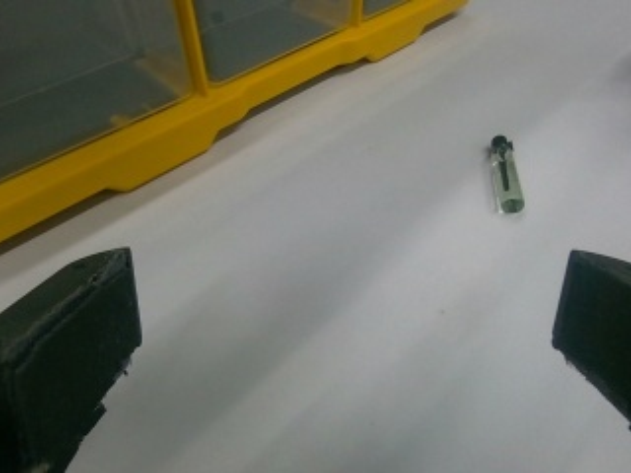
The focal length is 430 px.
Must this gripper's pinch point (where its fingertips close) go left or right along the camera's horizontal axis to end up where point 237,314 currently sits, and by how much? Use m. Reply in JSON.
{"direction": "left", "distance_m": 0.038}

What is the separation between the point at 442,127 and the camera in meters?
0.249

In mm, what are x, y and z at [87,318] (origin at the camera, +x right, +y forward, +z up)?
(-39, 72, -14)

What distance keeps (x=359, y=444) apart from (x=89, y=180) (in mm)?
157

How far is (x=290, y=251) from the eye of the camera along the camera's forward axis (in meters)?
0.184

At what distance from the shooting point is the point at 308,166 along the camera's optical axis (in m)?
0.223

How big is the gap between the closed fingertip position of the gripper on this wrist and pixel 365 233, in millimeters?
80

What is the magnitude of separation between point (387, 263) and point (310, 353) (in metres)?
0.052

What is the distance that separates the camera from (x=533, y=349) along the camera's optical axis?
153 millimetres

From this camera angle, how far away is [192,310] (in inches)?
6.45

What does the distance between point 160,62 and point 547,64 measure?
0.854 ft

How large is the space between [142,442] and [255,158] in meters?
0.145

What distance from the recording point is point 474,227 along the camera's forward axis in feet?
0.637

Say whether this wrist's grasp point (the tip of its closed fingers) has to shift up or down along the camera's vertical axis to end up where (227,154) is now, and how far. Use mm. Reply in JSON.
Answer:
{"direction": "up", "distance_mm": 51}

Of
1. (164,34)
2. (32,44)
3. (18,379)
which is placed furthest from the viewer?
(164,34)

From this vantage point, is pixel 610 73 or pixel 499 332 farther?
pixel 610 73

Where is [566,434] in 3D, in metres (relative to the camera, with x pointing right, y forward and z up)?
(0.078, 0.134, -0.062)

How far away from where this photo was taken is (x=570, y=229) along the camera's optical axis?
193mm

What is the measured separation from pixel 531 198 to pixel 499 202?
2.2cm

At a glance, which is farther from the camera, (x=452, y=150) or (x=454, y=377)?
(x=452, y=150)

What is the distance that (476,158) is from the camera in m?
0.229

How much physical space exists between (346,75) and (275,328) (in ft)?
0.650

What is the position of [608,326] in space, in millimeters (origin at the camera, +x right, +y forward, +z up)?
(44, 64, -13)

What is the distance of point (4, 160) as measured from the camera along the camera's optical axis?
16.9 cm

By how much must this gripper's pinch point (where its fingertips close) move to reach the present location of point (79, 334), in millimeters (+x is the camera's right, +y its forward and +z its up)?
(-47, -43, -10)

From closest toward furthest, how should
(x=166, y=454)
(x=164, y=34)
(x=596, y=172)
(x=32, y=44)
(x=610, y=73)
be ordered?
(x=166, y=454)
(x=32, y=44)
(x=164, y=34)
(x=596, y=172)
(x=610, y=73)

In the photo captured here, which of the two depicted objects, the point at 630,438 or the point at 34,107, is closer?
the point at 630,438
